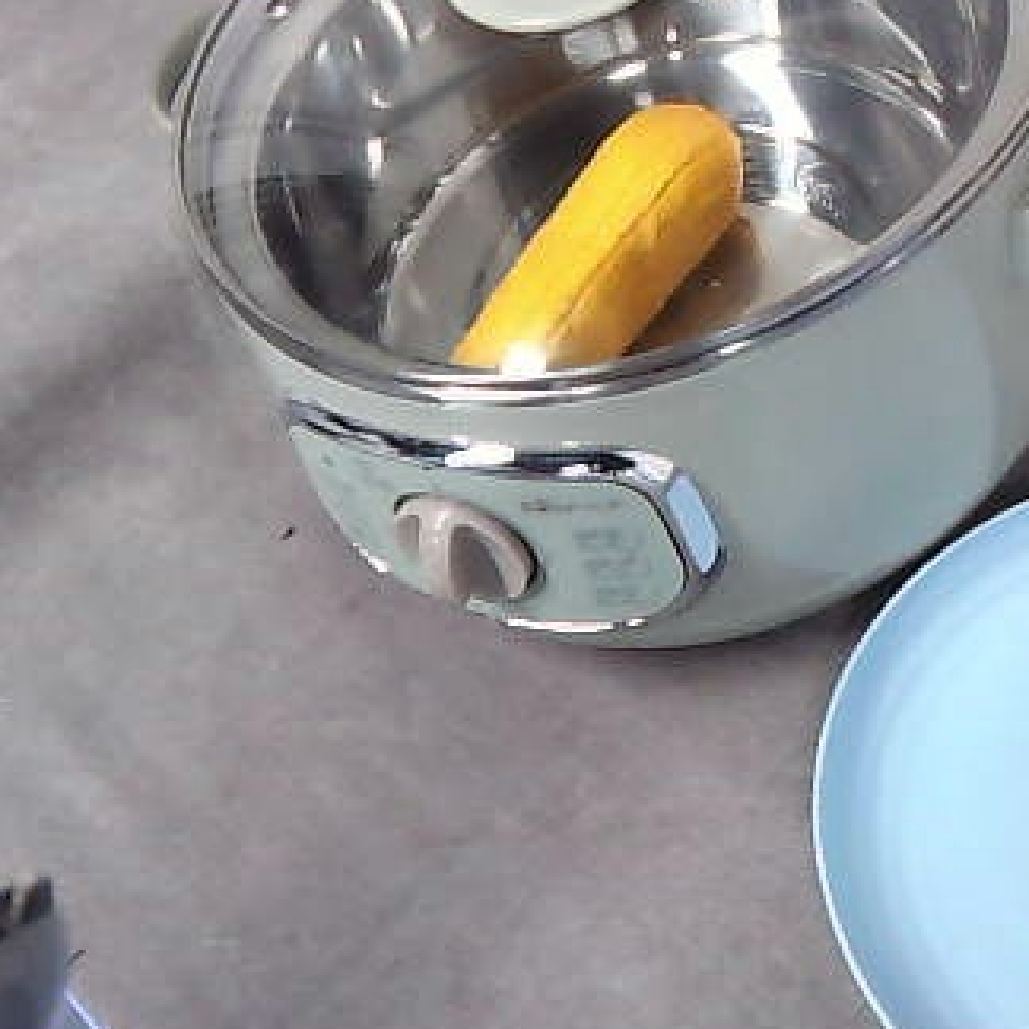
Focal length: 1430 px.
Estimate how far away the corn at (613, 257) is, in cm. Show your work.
True size ≈ 4.0 cm
Edge pixels: (554, 213), (666, 297)
Size in the image = √((666 - 554)² + (297 - 213)²) = 140 px
Depth = focal length × true size / size in the image = 1430 × 4.0 / 140 = 40.9 cm
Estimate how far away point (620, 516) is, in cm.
34.6
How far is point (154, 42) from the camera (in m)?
0.656
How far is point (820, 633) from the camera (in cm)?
42.3
